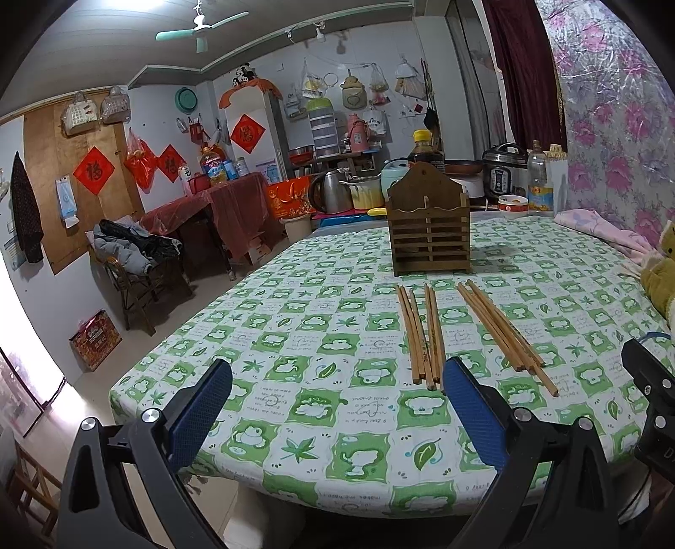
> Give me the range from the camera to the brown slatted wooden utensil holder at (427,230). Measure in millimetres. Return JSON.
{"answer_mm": 418}
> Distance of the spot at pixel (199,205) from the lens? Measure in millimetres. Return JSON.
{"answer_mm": 1547}
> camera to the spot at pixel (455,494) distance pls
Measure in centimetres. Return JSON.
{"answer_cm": 12}
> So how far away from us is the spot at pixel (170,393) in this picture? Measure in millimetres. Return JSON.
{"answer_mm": 236}
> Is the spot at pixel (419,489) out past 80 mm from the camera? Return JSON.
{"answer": true}
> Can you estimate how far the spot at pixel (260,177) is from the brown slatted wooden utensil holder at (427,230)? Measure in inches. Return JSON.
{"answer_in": 84}
